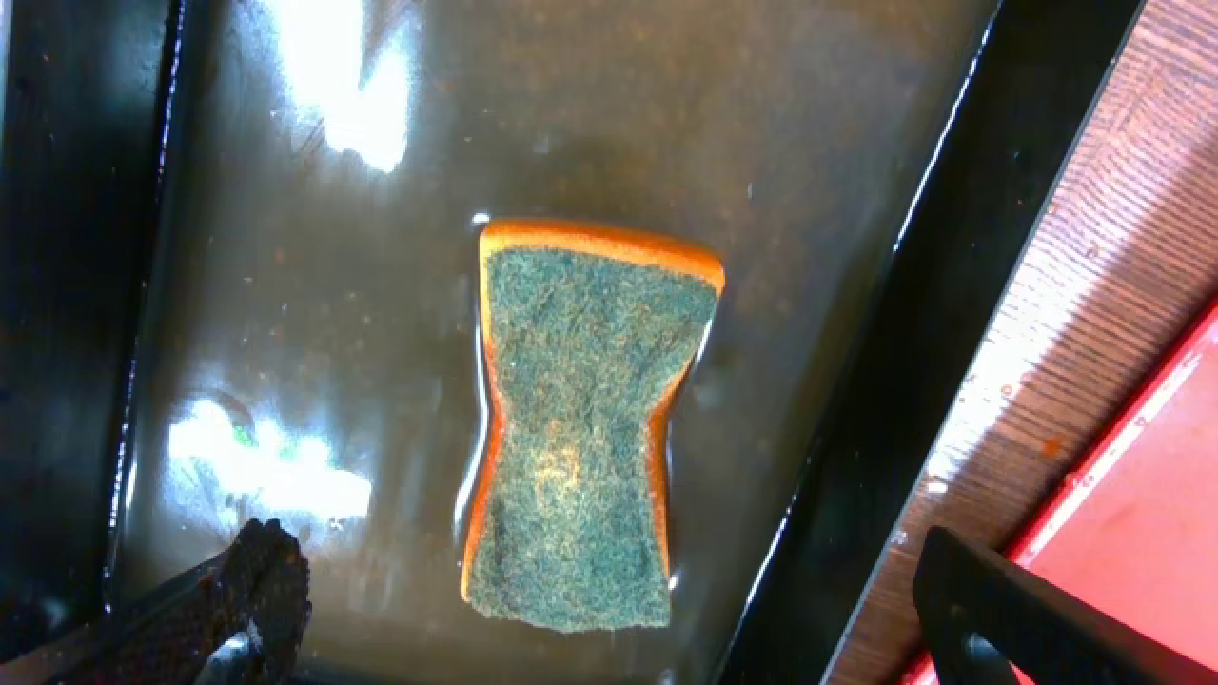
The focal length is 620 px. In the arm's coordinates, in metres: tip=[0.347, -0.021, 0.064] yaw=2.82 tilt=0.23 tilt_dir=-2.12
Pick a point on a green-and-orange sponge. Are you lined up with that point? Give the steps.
Green-and-orange sponge: at (579, 448)
Spot straight below the gripper: (598, 448)
Gap right in the picture ≈ -0.004 m
Gap up in the picture ≈ 0.001 m
Picture right, in the arm's axes = (cos(yaw), sin(yaw)) = (cos(2.82), sin(2.82)) = (-0.949, 0.316)
Picture up, in the arm's axes = (-sin(yaw), cos(yaw)) = (-0.316, -0.949)
Move = gap right × picture right + gap up × picture up = -0.004 × (-0.949, 0.316) + 0.001 × (-0.316, -0.949) = (0.003, -0.002) m
Goal = tip + move = (0.347, -0.021) + (0.003, -0.002) = (0.350, -0.023) m
Distance to move = √(0.003² + (-0.002)²) = 0.004 m
Lined up (within 0.02 m)? 0.004 < 0.02, so yes
